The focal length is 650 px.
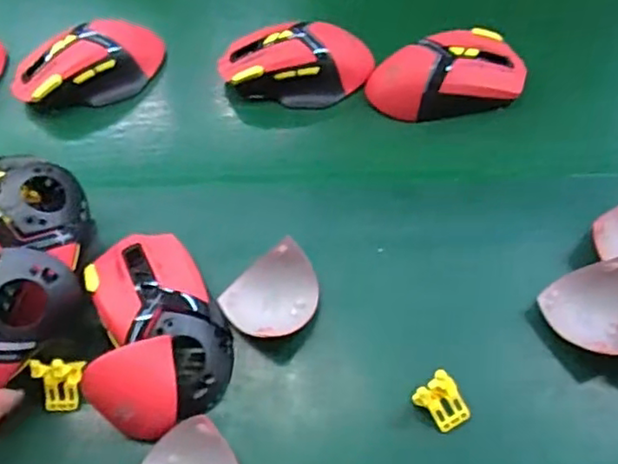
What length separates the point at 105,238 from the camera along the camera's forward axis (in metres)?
0.436

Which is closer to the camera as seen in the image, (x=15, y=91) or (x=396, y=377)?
(x=396, y=377)

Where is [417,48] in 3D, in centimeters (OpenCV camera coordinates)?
(8.4, -14.2, 49.6)

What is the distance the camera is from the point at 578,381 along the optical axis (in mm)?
381

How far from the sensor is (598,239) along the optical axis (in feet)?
1.321

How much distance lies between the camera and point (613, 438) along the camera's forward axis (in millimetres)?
364

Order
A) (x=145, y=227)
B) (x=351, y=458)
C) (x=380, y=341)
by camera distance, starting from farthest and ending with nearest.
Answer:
(x=145, y=227) > (x=380, y=341) > (x=351, y=458)

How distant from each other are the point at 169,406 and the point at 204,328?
48mm

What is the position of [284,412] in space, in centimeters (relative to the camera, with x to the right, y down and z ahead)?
(-1.4, 10.5, 37.7)

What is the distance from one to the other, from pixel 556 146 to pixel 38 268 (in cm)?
37.1

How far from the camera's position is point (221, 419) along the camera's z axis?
37.7 cm

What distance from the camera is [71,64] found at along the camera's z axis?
1.690 feet

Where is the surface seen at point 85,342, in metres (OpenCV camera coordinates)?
(-0.134, 0.067, 0.395)

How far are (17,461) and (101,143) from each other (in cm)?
23.8

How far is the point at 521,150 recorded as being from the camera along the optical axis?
0.483m

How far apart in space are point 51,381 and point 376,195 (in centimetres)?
24.0

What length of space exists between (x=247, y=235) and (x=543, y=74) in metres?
0.303

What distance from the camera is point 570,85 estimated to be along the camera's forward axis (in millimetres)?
547

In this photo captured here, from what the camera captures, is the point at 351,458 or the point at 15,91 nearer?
the point at 351,458

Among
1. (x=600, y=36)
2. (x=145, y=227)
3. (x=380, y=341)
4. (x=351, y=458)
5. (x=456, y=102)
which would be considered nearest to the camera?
(x=351, y=458)

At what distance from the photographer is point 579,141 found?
1.625 feet

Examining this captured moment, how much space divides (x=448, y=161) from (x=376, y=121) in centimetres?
6.8

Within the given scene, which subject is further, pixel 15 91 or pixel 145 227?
pixel 15 91
